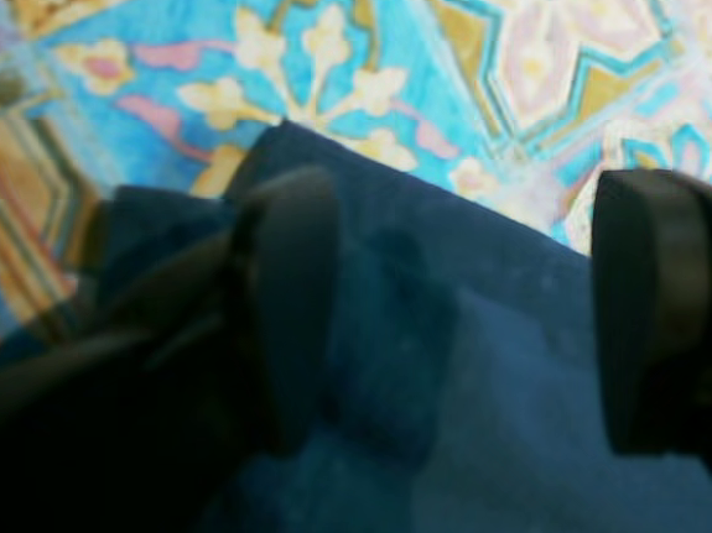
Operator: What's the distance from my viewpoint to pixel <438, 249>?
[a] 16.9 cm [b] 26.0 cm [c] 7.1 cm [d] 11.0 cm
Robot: [a] 16.9 cm
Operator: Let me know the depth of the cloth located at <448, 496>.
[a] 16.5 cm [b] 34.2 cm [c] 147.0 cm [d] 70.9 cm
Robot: [a] 16.5 cm
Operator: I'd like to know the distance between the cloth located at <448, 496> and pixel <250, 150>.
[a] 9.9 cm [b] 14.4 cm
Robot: [a] 9.9 cm
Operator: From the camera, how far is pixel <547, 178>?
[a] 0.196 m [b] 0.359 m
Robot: [a] 0.196 m
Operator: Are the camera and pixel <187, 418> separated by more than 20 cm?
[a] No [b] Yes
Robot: [a] No
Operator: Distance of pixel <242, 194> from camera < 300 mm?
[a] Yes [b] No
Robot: [a] Yes
